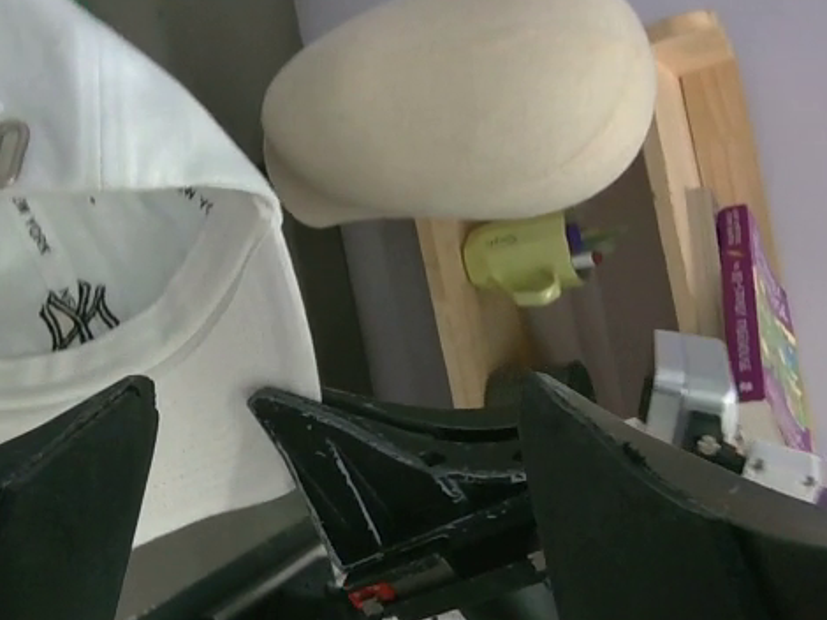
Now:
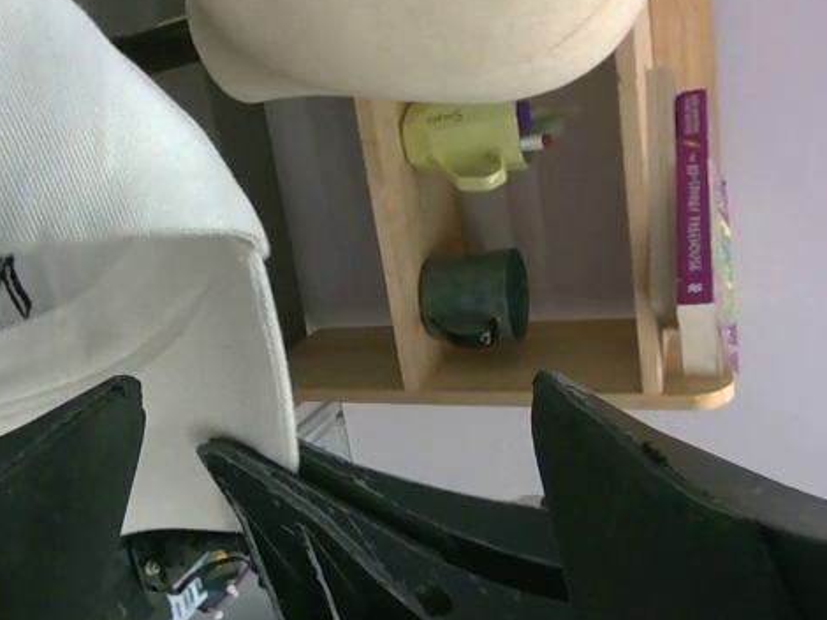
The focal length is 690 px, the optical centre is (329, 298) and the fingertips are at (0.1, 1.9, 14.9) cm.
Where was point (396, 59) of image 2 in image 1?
[432, 182]
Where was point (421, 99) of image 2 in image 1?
[460, 216]
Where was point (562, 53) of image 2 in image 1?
[572, 170]
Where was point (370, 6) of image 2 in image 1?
[404, 140]
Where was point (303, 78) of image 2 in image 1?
[358, 203]
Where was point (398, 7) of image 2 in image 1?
[427, 140]
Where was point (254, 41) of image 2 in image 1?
[316, 174]
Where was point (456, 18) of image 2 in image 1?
[476, 146]
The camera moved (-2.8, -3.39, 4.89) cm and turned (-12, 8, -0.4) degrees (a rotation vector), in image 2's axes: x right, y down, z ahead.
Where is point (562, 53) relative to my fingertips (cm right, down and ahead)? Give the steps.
Same point in image 1: (572, 170)
Lens distortion: small
Without the rotation = (572, 170) rotated by (12, -8, 0.4) degrees = (481, 22)
Shift in x = 481 - 562 = -81 px
Pixels from centre = 481 - 329 = 152 px
Depth = (focal length * move right - pixels from centre * move ahead) / shift = (690 * (-2.8) - 152 * 4.89) / (-81) = (-1932 - 743.28) / (-81) = -2675.28 / (-81) = 33.0 cm
Right of the camera = (x - centre x) * depth / focal length = (562 - 329) * 33.0 / 690 = 11.1 cm
Down from the camera = (y - centre y) * depth / focal length = (53 - 298) * 33.0 / 690 = -11.7 cm
Offset = (right, down, depth) - fingertips = (11.1, -11.7, 33.0) - (0.1, 1.9, 14.9) = (11.0, -13.6, 18.1) cm
Between the fingers? no
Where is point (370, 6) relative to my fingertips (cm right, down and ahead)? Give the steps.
Same point in image 1: (404, 140)
Lens distortion: small
Without the rotation = (404, 140) rotated by (12, -8, 0.4) degrees = (311, -21)
Shift in x = 311 - 370 = -59 px
Pixels from centre = 311 - 329 = -18 px
Depth = (focal length * move right - pixels from centre * move ahead) / shift = (690 * (-2.8) - (-18) * 4.89) / (-59) = (-1932 - (-88.02)) / (-59) = -1843.98 / (-59) = 31.3 cm
Right of the camera = (x - centre x) * depth / focal length = (370 - 329) * 31.3 / 690 = 1.9 cm
Down from the camera = (y - centre y) * depth / focal length = (6 - 298) * 31.3 / 690 = -13.2 cm
Offset = (right, down, depth) - fingertips = (1.9, -13.2, 31.3) - (0.1, 1.9, 14.9) = (1.8, -15.1, 16.4) cm
Between the fingers? no
